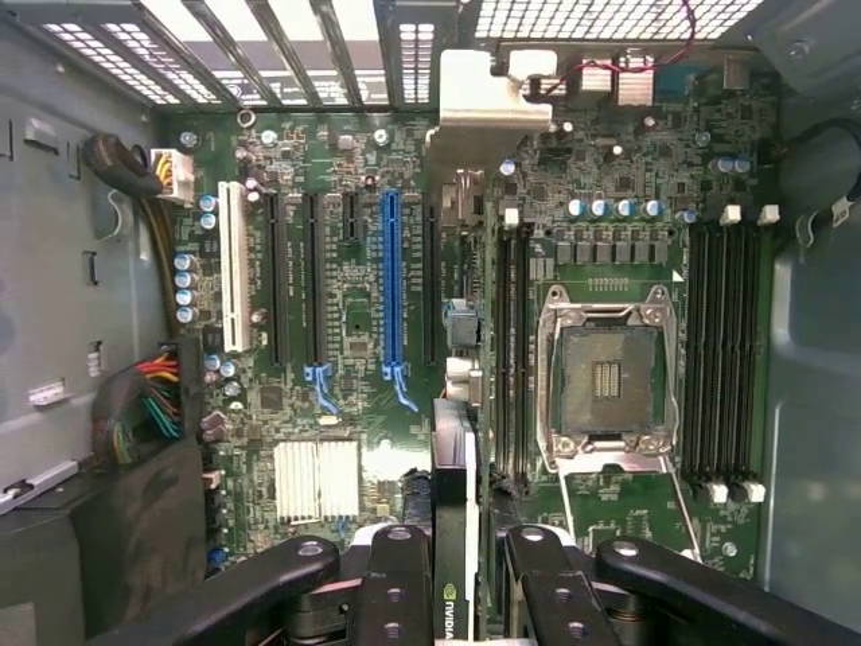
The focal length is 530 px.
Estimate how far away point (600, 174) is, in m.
0.279
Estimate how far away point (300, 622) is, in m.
0.090
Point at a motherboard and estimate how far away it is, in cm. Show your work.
Position in the image: (616, 225)
Edges: (206, 361), (766, 327)
Span in pixels = √((766 - 206)² + (361 - 327)²) = 561 px
Physical span ≈ 30.3 cm
Depth = focal length · physical span / span in pixels = 530 · 30.3 / 561 = 28.6 cm
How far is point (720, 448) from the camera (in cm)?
29.1
